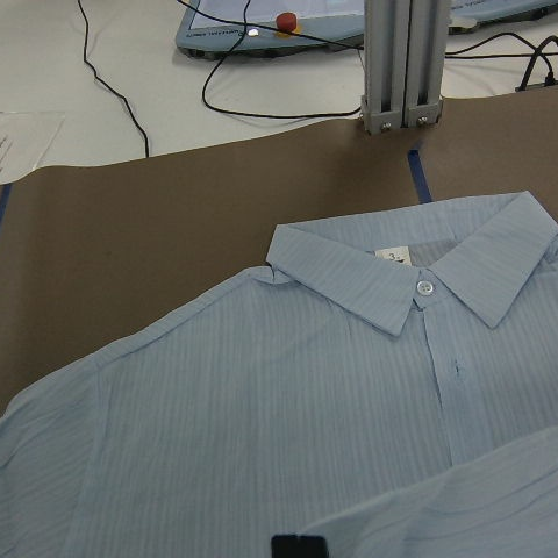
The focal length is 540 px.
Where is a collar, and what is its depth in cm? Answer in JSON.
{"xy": [502, 233], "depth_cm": 41.0}
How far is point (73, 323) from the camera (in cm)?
44.0
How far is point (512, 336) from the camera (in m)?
0.369
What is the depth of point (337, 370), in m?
0.377
